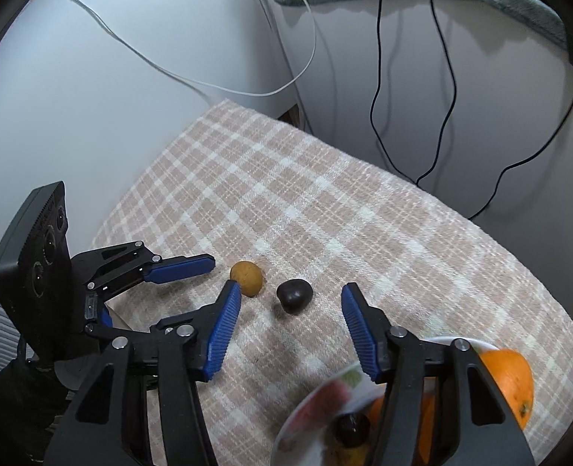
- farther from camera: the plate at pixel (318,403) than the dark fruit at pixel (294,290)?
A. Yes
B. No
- B
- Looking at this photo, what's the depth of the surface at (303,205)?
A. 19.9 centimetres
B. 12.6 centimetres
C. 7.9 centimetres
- A
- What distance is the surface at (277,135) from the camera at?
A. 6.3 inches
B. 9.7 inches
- B
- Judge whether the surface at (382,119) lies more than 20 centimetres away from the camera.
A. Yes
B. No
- A
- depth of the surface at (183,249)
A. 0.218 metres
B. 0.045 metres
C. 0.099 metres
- A
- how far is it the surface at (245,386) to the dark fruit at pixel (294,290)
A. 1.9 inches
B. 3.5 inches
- B
